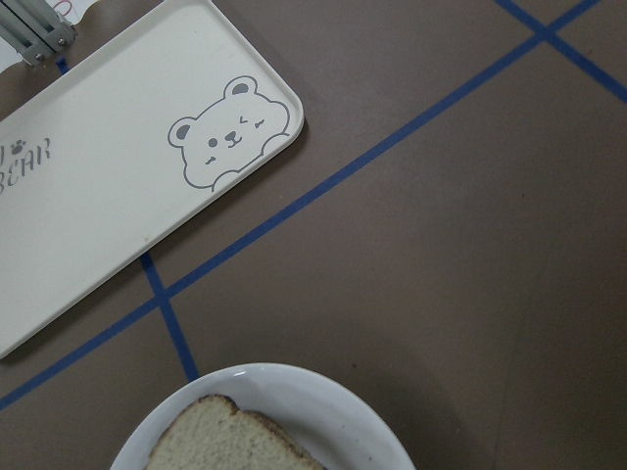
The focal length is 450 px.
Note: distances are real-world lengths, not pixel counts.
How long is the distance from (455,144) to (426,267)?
0.108 meters

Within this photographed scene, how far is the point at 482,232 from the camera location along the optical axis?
0.333 metres

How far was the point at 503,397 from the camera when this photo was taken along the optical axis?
290 mm

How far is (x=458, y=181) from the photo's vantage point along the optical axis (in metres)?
0.354

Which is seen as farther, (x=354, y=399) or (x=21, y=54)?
(x=21, y=54)

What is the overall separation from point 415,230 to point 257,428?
0.593 ft

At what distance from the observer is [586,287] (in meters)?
0.301

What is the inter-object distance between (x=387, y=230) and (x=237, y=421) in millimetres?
175

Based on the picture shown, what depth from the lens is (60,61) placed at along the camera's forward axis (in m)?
0.543

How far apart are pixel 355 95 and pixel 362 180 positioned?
89 mm

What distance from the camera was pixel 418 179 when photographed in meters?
0.363

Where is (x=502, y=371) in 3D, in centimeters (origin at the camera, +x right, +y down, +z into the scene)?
(12.3, 9.0, 29.5)

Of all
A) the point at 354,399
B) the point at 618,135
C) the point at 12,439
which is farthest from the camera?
the point at 12,439

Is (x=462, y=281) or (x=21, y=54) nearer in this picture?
(x=462, y=281)

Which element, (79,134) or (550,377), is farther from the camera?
(79,134)

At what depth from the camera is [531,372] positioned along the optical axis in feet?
0.953

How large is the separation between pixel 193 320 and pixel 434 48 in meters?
0.318

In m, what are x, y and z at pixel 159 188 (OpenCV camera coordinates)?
(-0.146, -0.043, 0.428)

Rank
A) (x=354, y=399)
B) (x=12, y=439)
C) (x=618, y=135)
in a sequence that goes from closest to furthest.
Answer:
(x=354, y=399), (x=618, y=135), (x=12, y=439)

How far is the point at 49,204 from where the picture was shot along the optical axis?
46.0 cm

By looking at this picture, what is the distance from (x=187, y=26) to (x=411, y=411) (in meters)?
0.454

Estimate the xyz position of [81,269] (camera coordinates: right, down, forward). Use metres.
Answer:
(-0.213, 0.033, 0.416)

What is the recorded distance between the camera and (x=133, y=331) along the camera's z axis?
0.380 meters
